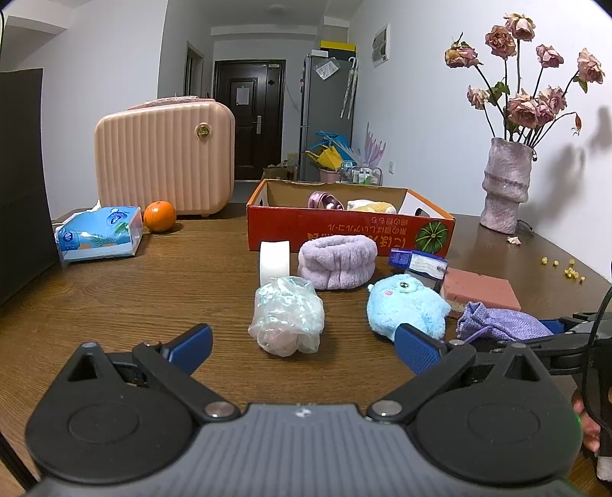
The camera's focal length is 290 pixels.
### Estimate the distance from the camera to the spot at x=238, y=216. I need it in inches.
22 inches

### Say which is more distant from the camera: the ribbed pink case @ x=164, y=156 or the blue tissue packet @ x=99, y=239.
the ribbed pink case

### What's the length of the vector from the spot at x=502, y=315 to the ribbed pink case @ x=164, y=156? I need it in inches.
23 inches

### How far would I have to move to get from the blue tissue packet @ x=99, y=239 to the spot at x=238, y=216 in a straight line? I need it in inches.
11 inches

